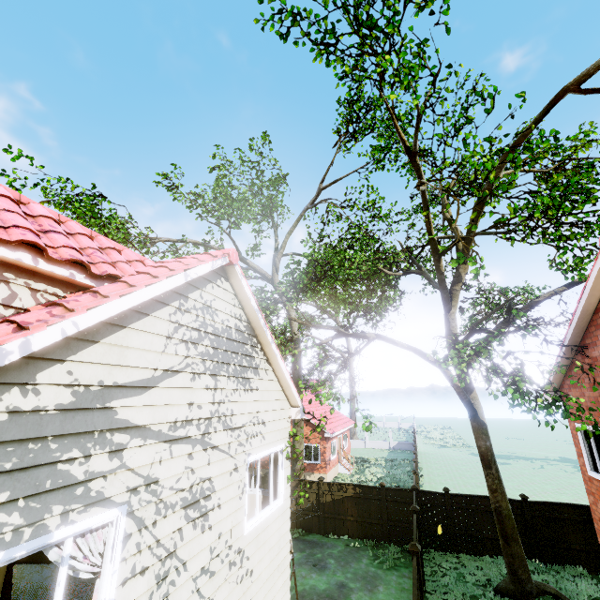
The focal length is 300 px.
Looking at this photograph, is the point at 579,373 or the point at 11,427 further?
the point at 579,373

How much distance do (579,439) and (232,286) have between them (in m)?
11.1

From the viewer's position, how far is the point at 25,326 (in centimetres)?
274

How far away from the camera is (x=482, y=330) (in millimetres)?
10578

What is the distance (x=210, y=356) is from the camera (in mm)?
5582

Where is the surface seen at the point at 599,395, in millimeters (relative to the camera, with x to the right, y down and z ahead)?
(7828, 2487, 7840)

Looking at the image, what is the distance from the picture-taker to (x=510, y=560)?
32.7 feet

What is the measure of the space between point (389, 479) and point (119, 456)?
26.2m

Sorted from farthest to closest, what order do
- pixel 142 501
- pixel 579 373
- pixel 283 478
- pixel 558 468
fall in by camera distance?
pixel 558 468
pixel 579 373
pixel 283 478
pixel 142 501

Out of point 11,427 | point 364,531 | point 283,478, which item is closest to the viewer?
point 11,427

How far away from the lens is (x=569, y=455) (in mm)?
35344

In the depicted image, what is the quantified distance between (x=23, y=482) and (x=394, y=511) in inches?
633

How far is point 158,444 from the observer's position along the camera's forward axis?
14.1 feet

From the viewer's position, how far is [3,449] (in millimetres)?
2680

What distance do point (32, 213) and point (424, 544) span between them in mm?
18227

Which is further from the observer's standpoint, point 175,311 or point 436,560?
point 436,560

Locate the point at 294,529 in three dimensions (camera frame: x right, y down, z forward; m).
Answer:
(-0.27, 12.00, 15.71)

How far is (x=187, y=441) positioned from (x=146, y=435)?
0.89 m

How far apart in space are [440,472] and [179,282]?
3126 cm

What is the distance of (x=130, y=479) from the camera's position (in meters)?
3.81

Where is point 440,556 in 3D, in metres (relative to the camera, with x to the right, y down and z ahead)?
(6.11, 11.18, 13.08)

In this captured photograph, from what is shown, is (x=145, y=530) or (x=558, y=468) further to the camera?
(x=558, y=468)

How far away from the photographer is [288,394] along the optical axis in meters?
8.62
